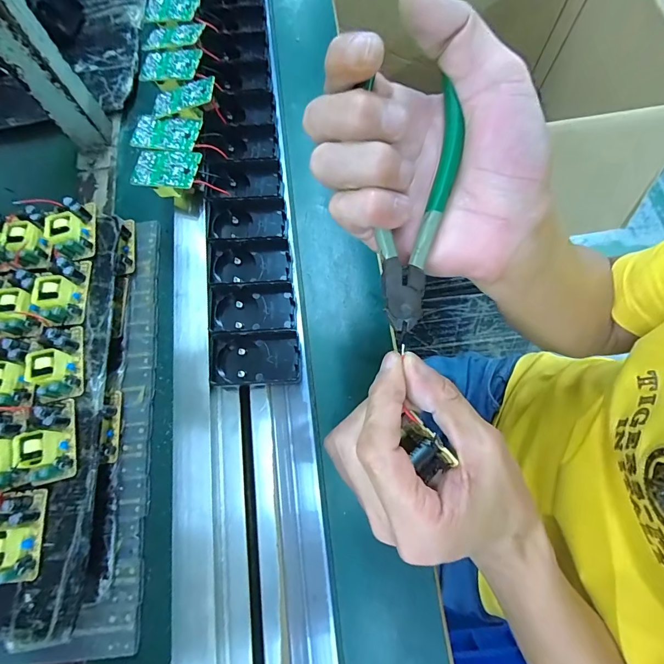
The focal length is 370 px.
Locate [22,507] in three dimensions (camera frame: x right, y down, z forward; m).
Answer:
(-0.241, 0.136, 0.284)

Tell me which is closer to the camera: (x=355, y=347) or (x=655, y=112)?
(x=355, y=347)

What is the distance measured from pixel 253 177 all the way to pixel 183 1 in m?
0.219

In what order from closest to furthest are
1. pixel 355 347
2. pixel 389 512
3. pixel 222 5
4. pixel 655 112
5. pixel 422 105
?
1. pixel 389 512
2. pixel 422 105
3. pixel 355 347
4. pixel 222 5
5. pixel 655 112

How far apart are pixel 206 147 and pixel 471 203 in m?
0.272

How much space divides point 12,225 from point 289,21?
0.442 meters

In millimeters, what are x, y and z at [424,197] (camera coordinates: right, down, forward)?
(50, -73, 198)

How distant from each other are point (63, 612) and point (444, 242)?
1.209 feet

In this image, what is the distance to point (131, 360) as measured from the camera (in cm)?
35.8

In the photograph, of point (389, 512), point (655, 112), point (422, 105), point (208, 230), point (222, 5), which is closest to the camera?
point (389, 512)

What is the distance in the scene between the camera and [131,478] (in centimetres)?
32.7

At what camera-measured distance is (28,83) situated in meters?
0.366

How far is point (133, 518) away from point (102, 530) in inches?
0.91

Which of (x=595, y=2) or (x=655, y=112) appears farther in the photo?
(x=595, y=2)

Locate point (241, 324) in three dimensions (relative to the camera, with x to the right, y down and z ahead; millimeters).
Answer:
(-78, -6, 318)

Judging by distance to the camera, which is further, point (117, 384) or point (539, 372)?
point (539, 372)

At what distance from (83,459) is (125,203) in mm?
287

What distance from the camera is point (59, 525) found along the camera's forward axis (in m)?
0.287

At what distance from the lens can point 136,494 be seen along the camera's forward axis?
1.060ft

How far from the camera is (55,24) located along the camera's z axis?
482 mm

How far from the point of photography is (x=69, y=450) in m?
0.299

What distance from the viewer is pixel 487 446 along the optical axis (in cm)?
18.5

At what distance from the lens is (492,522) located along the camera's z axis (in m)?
0.180
